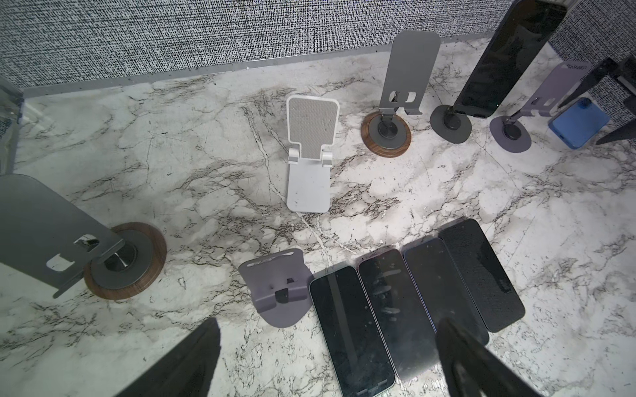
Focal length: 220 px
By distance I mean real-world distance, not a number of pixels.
(1) Please compute the straight-line distance between pixel 145,228 and pixel 153,273. Answer in a sentence.
Solution: They're about 6.2 cm apart.
(2) Please compute the straight-line distance between pixel 530,258 and pixel 280,141. Answer in a sentence.
Solution: They're about 45.3 cm apart.
(3) Please compute the straight-line distance between pixel 539,60 and pixel 434,298. Answer in a sentence.
Solution: They're about 62.5 cm apart.
(4) Is it pixel 530,258 or pixel 153,273 that's farther from the camera? Answer in a sentence.
Solution: Pixel 530,258 is further.
(5) Pixel 539,60 or pixel 280,141, which one's closer? Tell me briefly.
Solution: pixel 280,141
